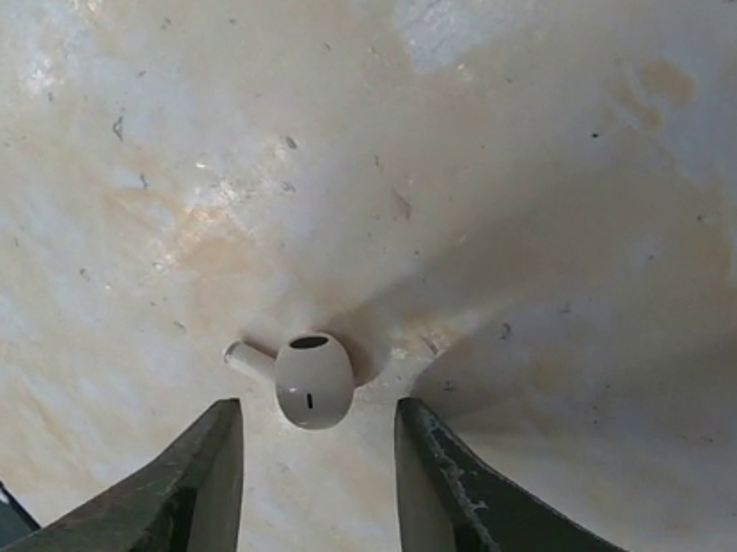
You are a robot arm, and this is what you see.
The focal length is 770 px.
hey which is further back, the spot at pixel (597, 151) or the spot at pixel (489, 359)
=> the spot at pixel (489, 359)
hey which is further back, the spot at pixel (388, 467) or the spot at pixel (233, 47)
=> the spot at pixel (388, 467)
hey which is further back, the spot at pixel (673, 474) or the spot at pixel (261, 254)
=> the spot at pixel (261, 254)
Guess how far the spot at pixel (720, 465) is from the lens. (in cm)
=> 12 centimetres
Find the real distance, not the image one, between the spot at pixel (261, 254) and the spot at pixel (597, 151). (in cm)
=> 7 centimetres
